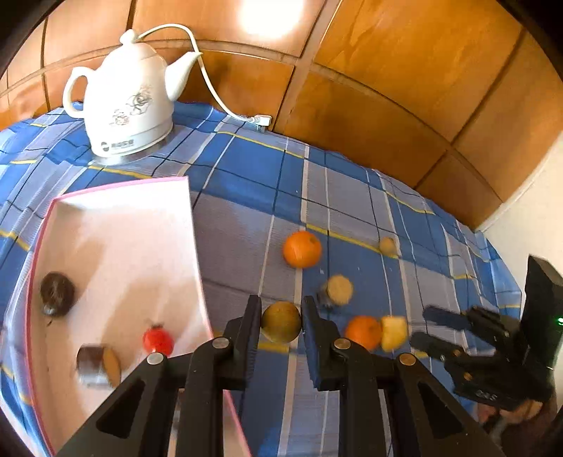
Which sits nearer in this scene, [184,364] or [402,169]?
[184,364]

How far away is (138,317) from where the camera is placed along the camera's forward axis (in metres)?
0.15

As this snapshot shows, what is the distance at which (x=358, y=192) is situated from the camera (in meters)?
0.36

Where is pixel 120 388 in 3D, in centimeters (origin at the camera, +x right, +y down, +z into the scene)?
(-5.0, 4.5, 4.2)

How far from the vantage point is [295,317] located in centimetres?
10.6

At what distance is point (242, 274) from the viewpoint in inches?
8.45

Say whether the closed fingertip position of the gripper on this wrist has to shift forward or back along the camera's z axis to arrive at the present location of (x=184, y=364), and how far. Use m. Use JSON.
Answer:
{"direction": "back", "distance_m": 0.067}

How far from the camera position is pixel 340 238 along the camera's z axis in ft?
0.95

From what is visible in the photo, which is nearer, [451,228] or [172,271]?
[172,271]

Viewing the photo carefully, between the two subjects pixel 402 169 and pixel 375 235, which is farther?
pixel 402 169

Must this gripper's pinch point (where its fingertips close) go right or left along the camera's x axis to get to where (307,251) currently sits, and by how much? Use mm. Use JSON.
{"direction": "right", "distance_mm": 29}

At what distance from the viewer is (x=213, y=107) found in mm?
369

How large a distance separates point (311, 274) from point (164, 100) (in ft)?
1.01

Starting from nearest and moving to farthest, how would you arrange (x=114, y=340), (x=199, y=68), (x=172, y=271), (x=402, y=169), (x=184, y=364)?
1. (x=184, y=364)
2. (x=114, y=340)
3. (x=172, y=271)
4. (x=199, y=68)
5. (x=402, y=169)

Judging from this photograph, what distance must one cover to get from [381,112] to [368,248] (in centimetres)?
28.7

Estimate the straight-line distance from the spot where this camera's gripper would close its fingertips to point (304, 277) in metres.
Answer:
0.11

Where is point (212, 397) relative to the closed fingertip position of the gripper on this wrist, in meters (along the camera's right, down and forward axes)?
(-0.018, 0.007, -0.084)

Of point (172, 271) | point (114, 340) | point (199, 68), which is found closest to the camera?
point (114, 340)

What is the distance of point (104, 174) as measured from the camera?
0.725 feet

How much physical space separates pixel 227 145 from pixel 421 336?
1.198 feet

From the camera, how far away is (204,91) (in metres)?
0.34

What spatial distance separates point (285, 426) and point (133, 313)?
0.17 metres

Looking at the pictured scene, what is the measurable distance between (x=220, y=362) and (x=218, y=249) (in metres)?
0.17

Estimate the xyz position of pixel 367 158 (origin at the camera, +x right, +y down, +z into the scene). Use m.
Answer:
(0.201, -0.200, 0.438)

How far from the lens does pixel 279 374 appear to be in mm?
170

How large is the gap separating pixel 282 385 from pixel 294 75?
1.532 feet

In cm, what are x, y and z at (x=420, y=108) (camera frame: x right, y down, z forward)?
(29.1, -28.4, 31.1)
